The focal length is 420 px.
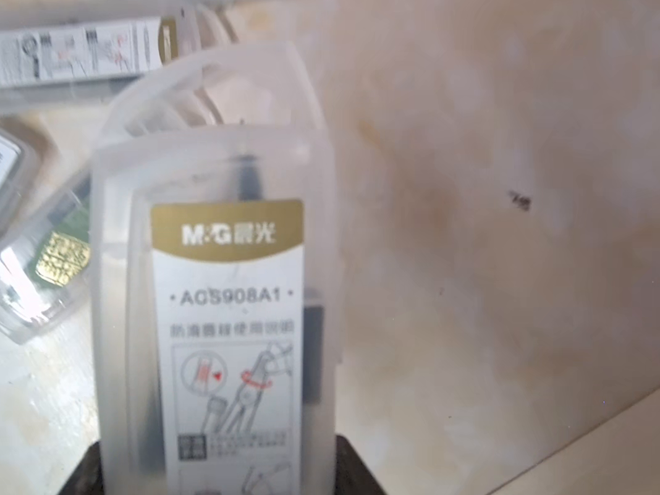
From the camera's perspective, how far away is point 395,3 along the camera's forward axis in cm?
22.5

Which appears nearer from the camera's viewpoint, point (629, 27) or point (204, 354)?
point (204, 354)

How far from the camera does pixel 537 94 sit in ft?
0.797

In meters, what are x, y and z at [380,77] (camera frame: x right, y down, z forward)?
(0.024, -0.081, 0.223)

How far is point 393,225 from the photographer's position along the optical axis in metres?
0.224

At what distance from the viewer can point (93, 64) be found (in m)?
0.170

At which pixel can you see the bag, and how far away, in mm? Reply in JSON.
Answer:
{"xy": [638, 482], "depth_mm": 250}

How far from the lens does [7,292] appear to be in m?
0.175

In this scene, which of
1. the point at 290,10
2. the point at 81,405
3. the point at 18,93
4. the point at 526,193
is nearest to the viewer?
the point at 18,93

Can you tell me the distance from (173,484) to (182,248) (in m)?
0.038

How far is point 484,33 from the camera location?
23.7cm

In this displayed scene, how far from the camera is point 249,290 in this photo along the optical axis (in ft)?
0.211

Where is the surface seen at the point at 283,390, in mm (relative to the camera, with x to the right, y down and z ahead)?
(-8, 22, 69)

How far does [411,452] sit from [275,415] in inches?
6.93

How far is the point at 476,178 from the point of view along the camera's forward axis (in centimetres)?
23.5

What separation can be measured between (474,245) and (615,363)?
0.283 ft

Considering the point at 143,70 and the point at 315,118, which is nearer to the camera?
the point at 143,70

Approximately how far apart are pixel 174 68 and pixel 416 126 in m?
0.124
